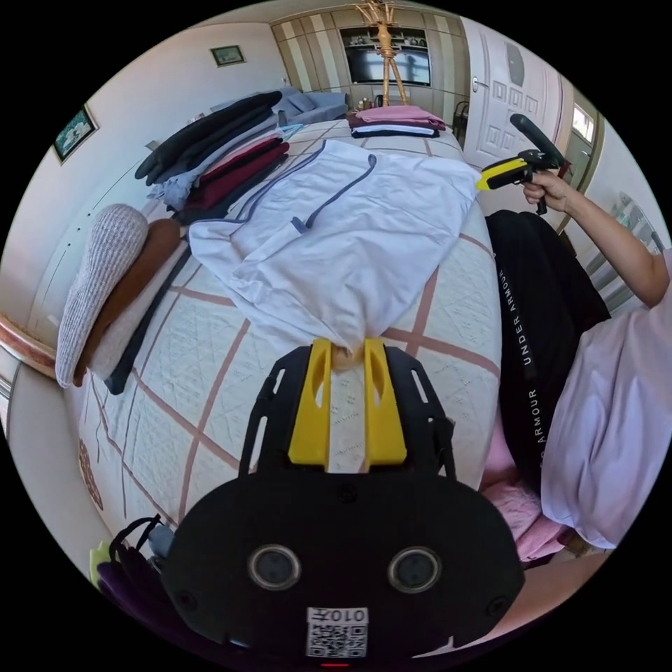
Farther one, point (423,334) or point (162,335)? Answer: Comparing how far point (423,334) and point (162,335) are from the camera, the farther is point (162,335).
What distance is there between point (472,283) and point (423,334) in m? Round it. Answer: The distance from point (472,283) to point (423,334) is 0.11 m.
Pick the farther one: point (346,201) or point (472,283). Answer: Between point (346,201) and point (472,283), the greater distance from the camera belongs to point (346,201).
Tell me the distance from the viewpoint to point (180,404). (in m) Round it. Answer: Judging by eye, point (180,404) is 0.22 m from the camera.
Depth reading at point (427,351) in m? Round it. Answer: From the lens, point (427,351) is about 0.19 m away.
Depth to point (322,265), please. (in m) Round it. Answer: Point (322,265) is at a depth of 0.25 m.
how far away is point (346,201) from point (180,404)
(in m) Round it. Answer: Point (180,404) and point (346,201) sit about 0.42 m from each other.
